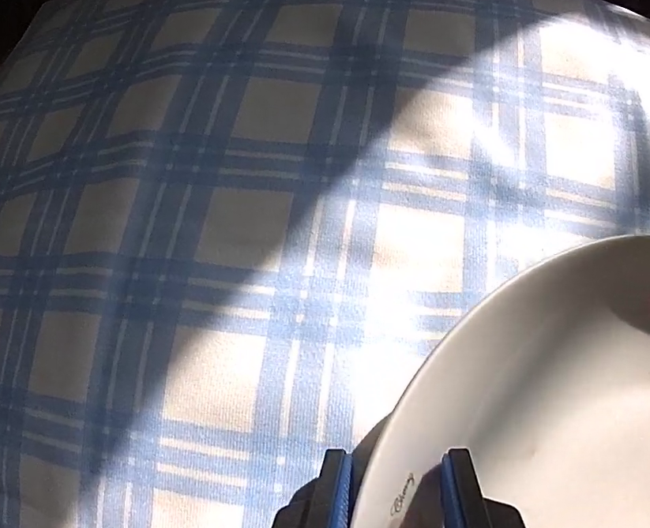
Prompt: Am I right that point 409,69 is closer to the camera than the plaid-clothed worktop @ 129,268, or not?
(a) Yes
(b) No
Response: (b) No

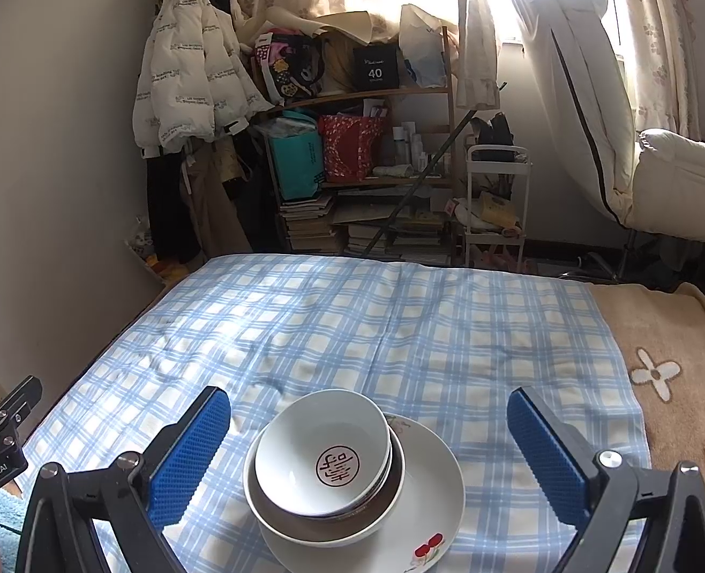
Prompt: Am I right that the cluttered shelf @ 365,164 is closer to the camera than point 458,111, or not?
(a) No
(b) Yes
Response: (a) No

